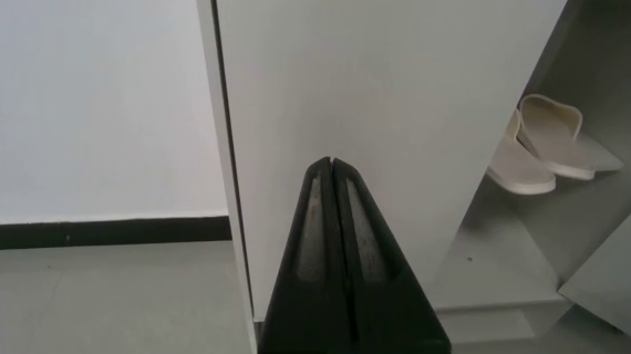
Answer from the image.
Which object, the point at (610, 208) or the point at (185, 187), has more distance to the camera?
My answer is the point at (185, 187).
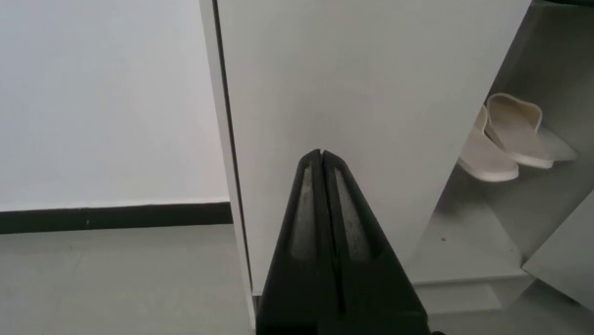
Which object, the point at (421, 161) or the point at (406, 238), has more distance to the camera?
My answer is the point at (406, 238).
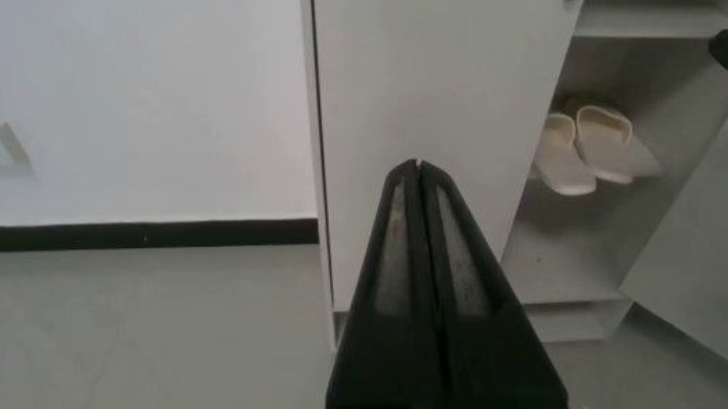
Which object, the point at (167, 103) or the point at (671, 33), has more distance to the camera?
My answer is the point at (167, 103).
